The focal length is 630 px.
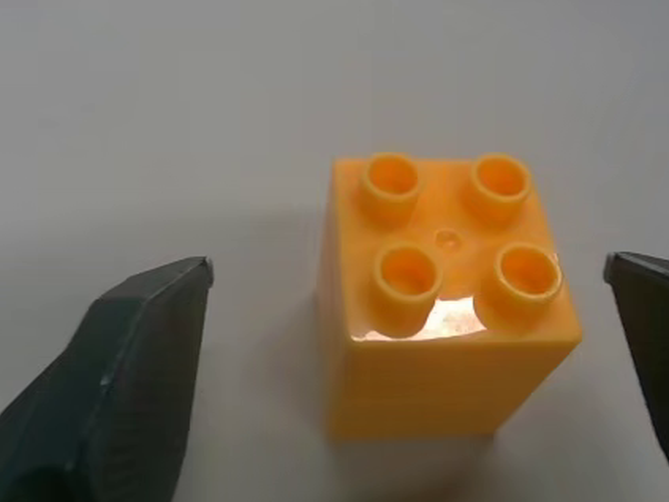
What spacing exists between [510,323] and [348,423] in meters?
0.030

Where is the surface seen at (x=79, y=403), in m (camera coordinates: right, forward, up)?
(-0.025, 0.061, -0.015)

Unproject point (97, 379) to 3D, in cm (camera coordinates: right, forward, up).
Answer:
(-2.4, 6.3, -1.3)

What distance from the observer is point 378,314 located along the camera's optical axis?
3.21 inches

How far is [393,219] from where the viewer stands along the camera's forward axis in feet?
0.293

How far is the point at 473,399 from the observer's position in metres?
0.094

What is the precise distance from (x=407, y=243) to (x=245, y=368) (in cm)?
3.9

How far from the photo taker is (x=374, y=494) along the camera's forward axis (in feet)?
0.319

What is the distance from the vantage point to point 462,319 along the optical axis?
0.084 metres

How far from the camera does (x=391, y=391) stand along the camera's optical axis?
91mm

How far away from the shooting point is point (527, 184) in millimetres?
91

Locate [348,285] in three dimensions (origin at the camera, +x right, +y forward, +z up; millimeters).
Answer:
(2, 85, -5)

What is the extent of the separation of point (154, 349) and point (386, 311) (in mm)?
29

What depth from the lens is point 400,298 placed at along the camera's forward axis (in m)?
0.077

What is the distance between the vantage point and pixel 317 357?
0.108 meters

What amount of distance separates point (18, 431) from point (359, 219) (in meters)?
0.051

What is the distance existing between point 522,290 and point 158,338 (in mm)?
50
